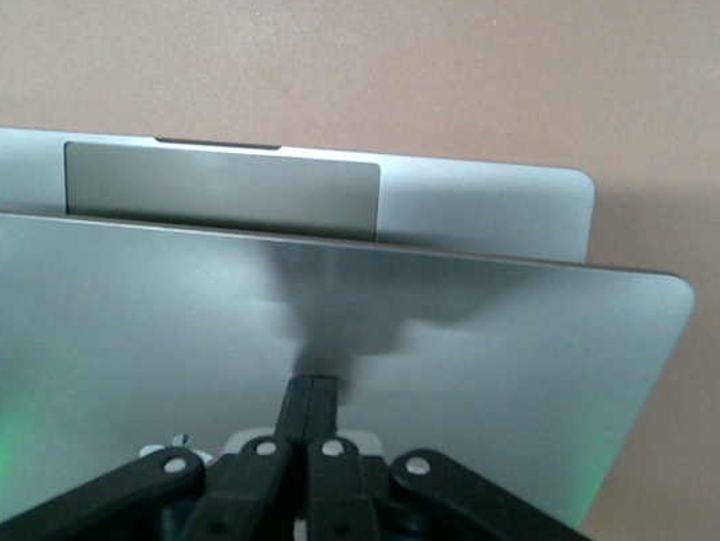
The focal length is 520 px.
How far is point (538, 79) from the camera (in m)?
0.206
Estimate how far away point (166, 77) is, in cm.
21.9
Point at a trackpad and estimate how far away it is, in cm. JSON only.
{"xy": [223, 188], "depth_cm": 21.7}
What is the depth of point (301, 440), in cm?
12.4
